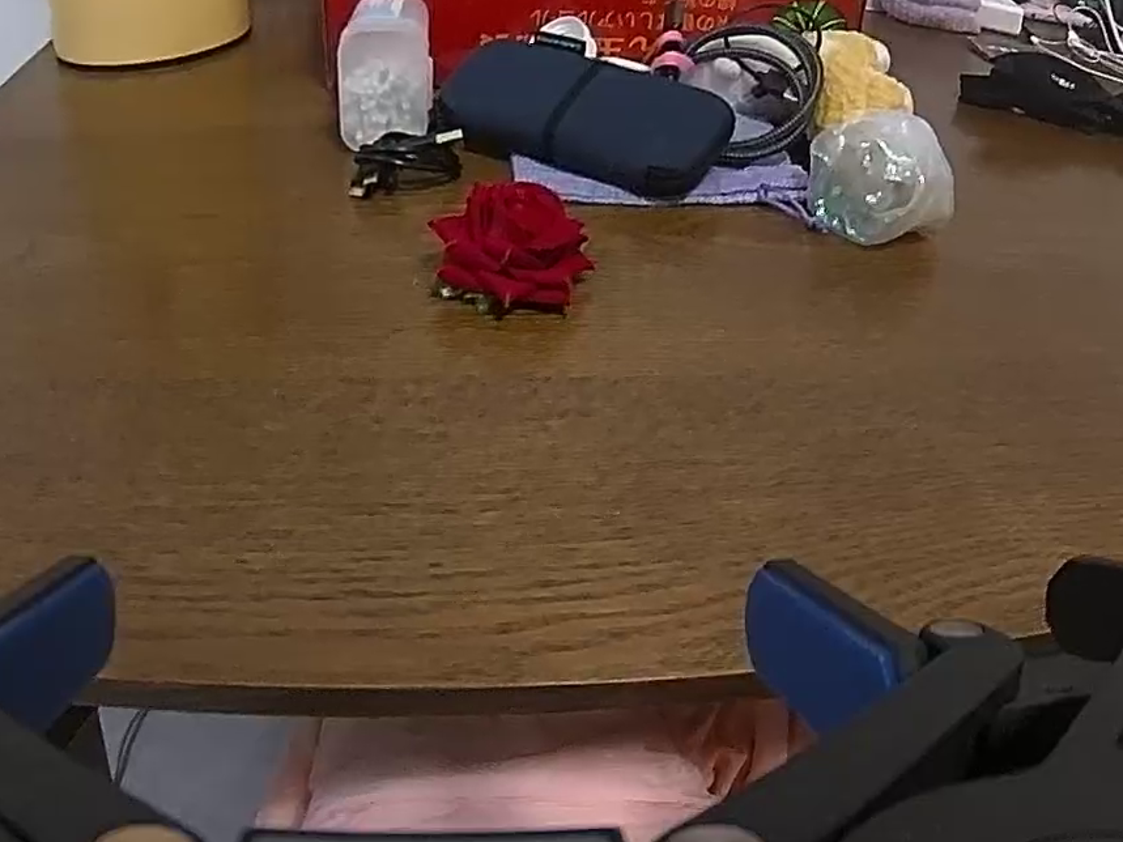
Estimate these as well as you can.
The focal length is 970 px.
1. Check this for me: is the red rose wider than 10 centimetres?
No
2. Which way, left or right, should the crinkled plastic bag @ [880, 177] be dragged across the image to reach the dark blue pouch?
Left
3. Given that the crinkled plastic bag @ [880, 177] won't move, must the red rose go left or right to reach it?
Right
